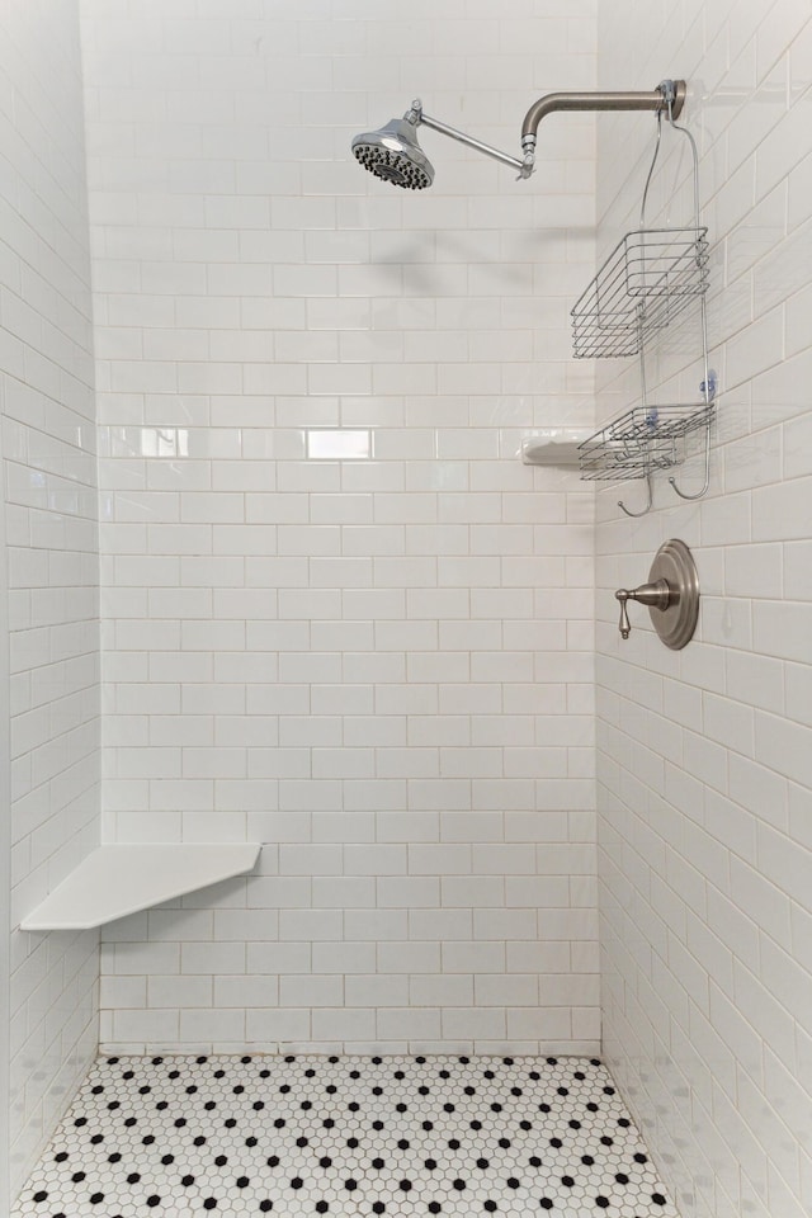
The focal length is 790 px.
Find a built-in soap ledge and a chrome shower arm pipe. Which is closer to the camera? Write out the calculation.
Built-in soap ledge: at (137, 879), depth: about 157.5 cm
Chrome shower arm pipe: at (604, 103), depth: about 132.3 cm
Depths: 132.3 < 157.5
Answer: chrome shower arm pipe
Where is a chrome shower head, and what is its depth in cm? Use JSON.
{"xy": [395, 155], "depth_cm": 134.8}
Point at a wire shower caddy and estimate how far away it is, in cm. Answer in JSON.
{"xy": [632, 326], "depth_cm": 147.2}
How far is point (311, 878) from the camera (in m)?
1.720
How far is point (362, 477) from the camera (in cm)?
171.6
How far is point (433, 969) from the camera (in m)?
1.719
